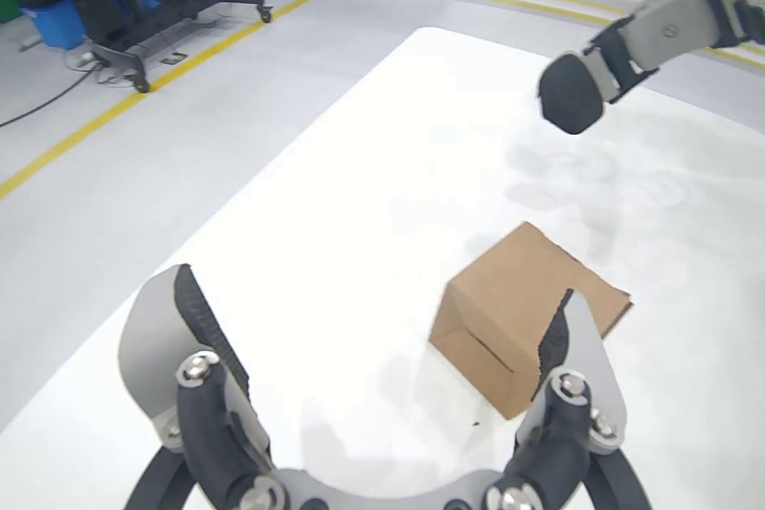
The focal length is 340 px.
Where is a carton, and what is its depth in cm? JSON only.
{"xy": [525, 328], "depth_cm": 18.9}
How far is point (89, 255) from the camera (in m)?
1.050
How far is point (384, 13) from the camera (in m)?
2.230
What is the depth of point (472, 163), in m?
0.389
